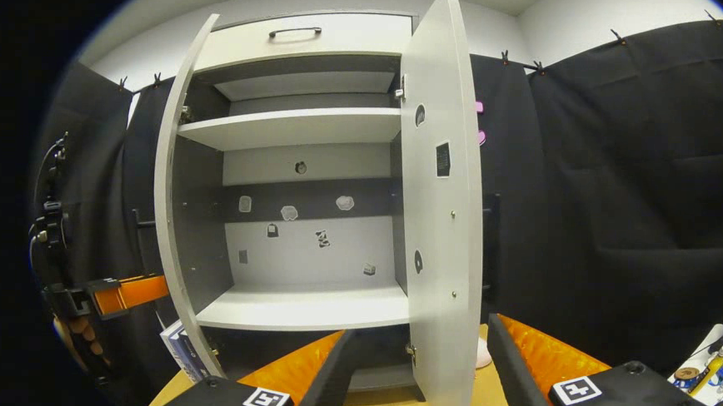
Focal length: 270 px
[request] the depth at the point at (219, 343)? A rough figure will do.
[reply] Approx. 300 mm.
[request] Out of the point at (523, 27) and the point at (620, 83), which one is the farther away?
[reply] The point at (523, 27).
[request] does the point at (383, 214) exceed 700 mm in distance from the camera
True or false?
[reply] False.
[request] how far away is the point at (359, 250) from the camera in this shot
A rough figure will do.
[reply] Approx. 427 mm.
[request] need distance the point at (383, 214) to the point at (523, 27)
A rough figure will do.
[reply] Approx. 1057 mm.
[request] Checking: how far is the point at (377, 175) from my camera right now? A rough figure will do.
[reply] Approx. 427 mm.
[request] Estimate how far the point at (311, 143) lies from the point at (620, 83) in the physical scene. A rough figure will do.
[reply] Approx. 616 mm.
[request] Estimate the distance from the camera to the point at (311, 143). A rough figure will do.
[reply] Approx. 403 mm.
